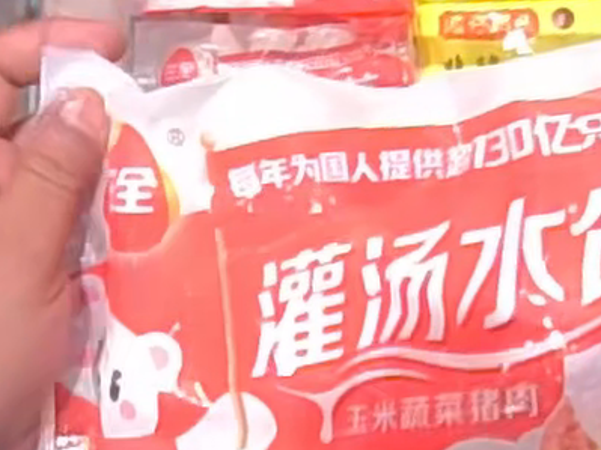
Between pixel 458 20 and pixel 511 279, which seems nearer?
pixel 511 279

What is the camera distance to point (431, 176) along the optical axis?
304mm

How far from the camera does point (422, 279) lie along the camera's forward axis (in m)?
0.29

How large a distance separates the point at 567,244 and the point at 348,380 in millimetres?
73

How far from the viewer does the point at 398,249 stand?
30.2cm

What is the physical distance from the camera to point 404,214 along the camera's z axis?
304 millimetres

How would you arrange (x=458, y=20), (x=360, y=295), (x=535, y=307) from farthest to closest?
(x=458, y=20)
(x=360, y=295)
(x=535, y=307)

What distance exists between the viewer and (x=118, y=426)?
33.2 cm

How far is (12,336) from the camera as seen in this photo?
0.31m

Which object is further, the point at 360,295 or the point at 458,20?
the point at 458,20

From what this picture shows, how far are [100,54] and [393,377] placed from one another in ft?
0.46

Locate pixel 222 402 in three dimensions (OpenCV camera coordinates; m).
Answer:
(-0.024, 0.055, 0.320)

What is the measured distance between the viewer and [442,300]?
0.952 feet

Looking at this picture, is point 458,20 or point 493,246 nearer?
point 493,246

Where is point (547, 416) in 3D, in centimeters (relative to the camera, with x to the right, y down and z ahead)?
(6.5, 5.0, 27.4)

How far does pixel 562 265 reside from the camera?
278 millimetres

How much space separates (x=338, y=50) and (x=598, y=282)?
0.66 meters

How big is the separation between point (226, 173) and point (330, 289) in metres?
0.05

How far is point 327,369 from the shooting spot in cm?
30.7

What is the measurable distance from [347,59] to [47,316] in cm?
63.3

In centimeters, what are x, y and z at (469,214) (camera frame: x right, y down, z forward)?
(4.6, -0.3, 29.2)

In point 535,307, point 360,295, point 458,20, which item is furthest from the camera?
point 458,20

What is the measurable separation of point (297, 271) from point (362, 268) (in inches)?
0.81
